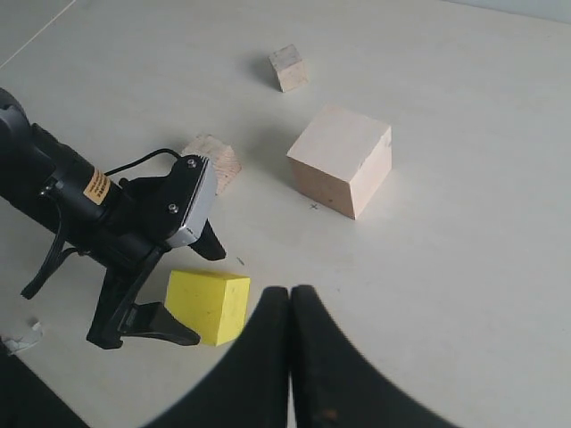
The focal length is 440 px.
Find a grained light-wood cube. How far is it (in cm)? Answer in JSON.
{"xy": [342, 155], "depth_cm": 44.7}
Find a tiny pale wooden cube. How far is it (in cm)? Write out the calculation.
Position in the image: (286, 61)
Opposite edges: (282, 49), (296, 86)
Size in pixels = sqrt((296 - 282)^2 + (86 - 49)^2) = 40 px
Real size: about 5.4 cm
Depth = focal length * real size / size in pixels = 440 * 5.4 / 40 = 59.4 cm
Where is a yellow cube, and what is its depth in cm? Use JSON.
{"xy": [207, 302], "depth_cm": 41.5}
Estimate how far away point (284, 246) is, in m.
0.497
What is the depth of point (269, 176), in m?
0.553
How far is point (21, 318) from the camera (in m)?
0.521
